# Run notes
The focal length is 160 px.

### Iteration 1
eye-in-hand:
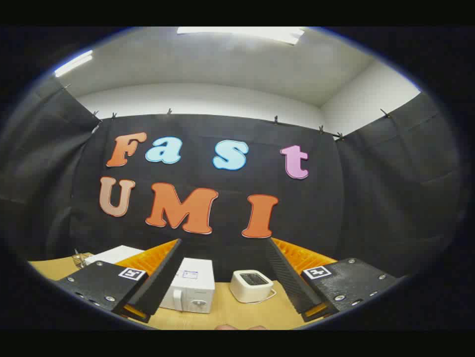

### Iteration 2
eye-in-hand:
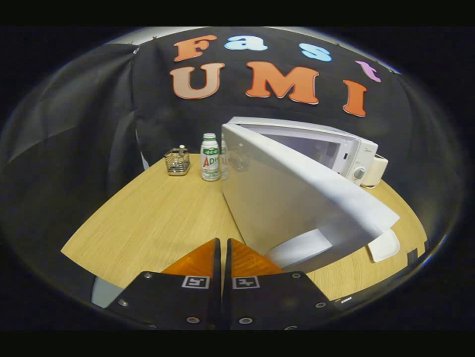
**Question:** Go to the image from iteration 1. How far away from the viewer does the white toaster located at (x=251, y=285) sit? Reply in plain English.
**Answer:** The camera is 52.8 centimetres from the white toaster located at (x=251, y=285).

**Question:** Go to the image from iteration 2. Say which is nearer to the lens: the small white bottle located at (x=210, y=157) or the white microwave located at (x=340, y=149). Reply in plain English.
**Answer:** The white microwave.

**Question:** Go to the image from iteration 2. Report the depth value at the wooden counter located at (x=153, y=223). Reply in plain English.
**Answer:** 36.4 centimetres, roughly.

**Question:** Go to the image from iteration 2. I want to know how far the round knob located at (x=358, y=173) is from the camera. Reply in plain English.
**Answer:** That's 37.2 centimetres.

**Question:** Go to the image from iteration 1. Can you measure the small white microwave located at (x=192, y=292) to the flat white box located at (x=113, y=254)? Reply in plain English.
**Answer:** Approximately 40.3 centimetres.

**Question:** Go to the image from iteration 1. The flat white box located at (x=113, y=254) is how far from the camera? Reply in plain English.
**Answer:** 44.2 centimetres, roughly.

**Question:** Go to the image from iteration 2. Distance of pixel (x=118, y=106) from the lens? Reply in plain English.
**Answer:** Approximately 68.5 centimetres.

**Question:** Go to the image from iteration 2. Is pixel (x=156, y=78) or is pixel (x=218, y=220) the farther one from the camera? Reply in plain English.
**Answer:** Pixel (x=156, y=78) sits farther back.

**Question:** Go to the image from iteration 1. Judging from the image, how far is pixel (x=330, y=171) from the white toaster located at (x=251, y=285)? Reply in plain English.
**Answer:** Straight line: 99.3 centimetres.

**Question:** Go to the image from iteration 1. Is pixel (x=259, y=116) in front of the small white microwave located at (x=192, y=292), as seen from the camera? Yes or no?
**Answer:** no

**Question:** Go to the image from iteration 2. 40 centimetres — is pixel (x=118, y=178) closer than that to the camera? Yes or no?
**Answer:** no

